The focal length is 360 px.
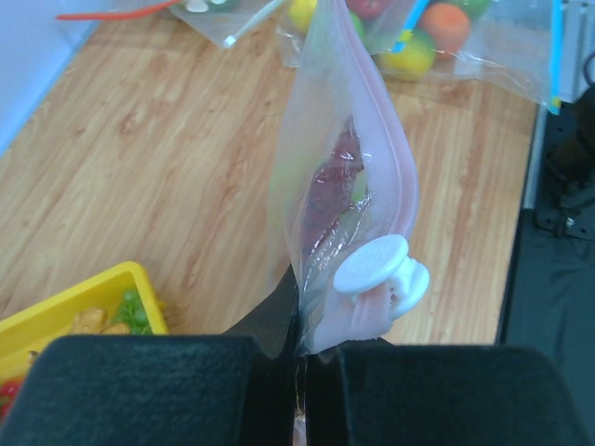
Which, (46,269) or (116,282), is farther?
(46,269)

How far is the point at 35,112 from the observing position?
54.4cm

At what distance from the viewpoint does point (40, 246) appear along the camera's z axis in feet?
1.530

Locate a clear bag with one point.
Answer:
[482, 47]

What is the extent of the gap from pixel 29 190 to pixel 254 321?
55.8 centimetres

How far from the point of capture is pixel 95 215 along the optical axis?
479 mm

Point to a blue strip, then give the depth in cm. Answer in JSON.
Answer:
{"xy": [556, 47], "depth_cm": 49.6}

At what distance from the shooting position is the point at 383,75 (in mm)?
523

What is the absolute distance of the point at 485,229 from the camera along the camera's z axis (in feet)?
1.485

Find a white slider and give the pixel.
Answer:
[376,270]

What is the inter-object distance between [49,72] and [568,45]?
80.3 cm

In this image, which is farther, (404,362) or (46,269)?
(46,269)

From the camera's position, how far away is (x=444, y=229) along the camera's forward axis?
0.454 meters

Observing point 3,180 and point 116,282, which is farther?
point 3,180

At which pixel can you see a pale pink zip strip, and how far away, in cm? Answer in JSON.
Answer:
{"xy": [403, 167], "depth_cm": 10.8}

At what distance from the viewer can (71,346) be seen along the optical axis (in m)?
0.036

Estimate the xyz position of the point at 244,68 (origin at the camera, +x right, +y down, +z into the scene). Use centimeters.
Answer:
(-9.2, -24.3, 55.7)

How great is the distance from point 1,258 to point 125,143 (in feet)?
0.712

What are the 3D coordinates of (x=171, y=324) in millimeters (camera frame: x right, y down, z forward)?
(-156, 117, 426)

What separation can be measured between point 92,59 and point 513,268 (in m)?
0.688

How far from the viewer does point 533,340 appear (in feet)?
1.312
